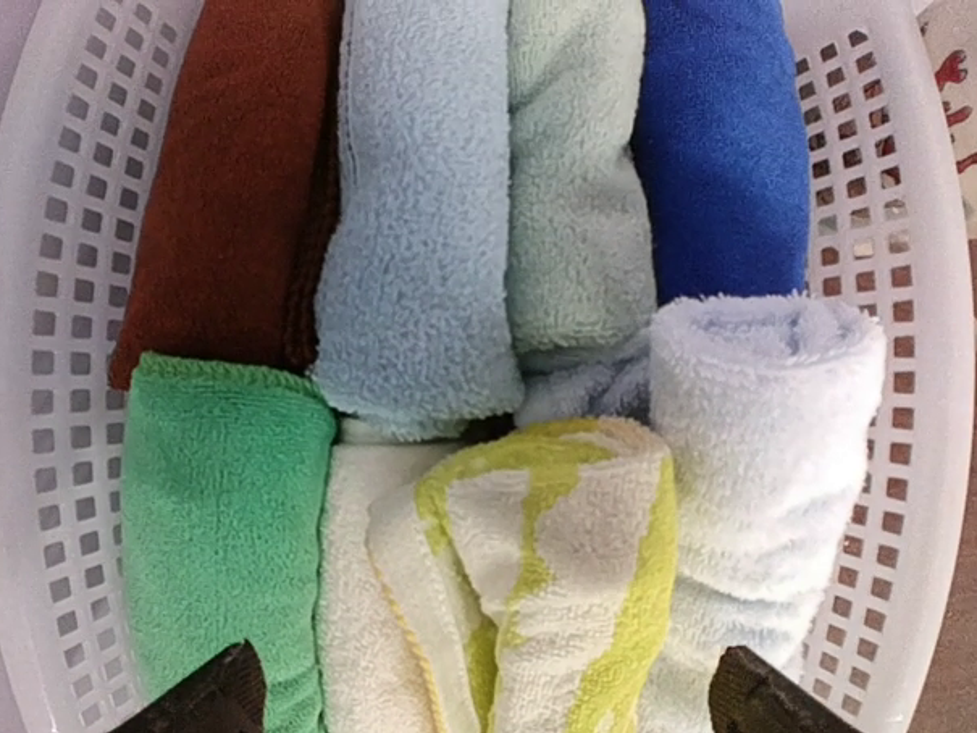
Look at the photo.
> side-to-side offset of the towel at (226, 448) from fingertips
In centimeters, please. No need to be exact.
left: 7 cm
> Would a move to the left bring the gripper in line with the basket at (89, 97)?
yep
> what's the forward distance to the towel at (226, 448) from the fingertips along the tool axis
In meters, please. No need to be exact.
0.05 m
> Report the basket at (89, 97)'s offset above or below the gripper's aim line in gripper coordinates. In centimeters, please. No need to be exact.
up: 12 cm
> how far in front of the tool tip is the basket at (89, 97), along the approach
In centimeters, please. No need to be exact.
8 cm
